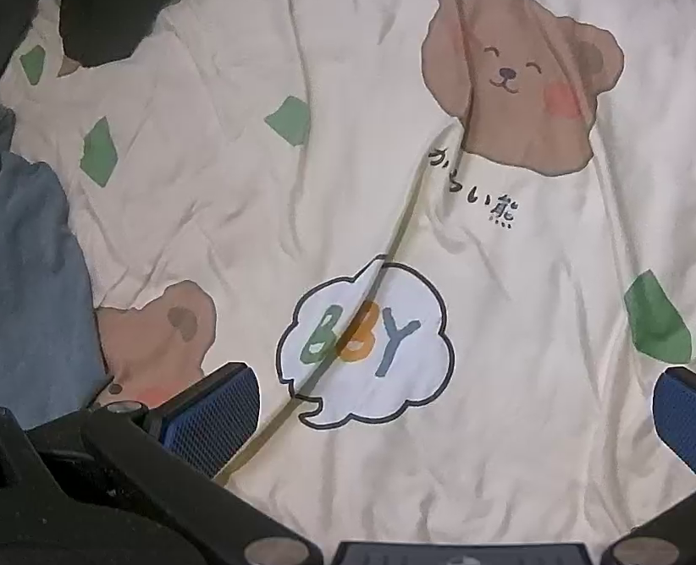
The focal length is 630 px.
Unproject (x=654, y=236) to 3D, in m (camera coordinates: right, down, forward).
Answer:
(0.229, -0.033, 0.436)

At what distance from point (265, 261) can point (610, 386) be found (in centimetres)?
28.1

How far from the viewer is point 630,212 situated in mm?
446

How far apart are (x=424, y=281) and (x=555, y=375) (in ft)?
0.394

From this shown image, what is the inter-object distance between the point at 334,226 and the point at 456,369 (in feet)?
0.489

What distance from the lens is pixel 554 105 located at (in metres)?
0.488

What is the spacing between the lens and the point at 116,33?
24.31 inches

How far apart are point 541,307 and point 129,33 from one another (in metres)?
0.504

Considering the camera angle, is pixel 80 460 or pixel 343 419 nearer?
pixel 80 460

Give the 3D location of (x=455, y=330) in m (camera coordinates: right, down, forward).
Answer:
(0.078, 0.035, 0.458)

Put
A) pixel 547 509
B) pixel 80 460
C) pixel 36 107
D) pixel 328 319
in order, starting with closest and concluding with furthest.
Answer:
pixel 80 460
pixel 547 509
pixel 328 319
pixel 36 107

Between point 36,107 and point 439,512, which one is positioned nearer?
point 439,512

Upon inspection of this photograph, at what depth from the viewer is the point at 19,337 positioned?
53.2 centimetres

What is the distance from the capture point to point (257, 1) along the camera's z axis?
585 mm

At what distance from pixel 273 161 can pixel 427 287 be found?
0.176m

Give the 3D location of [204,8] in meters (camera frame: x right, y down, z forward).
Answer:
(-0.157, -0.275, 0.597)

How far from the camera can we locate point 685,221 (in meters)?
0.434

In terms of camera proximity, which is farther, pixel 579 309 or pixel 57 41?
pixel 57 41

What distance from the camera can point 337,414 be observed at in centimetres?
45.8

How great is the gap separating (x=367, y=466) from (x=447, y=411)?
0.070m

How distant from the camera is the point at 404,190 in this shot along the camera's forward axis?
49.1 centimetres

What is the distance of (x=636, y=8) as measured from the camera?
19.63 inches

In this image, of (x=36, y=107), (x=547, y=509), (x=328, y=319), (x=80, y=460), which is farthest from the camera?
(x=36, y=107)
